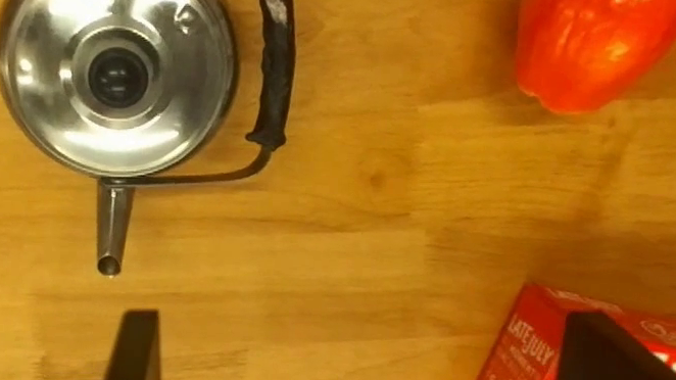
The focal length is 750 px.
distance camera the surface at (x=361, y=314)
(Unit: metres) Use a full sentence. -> The z-distance from the camera to the surface at (x=361, y=314) is 0.478 metres.
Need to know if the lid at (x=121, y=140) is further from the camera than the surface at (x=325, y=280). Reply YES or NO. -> NO.
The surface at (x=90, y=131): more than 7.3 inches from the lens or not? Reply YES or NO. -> YES.
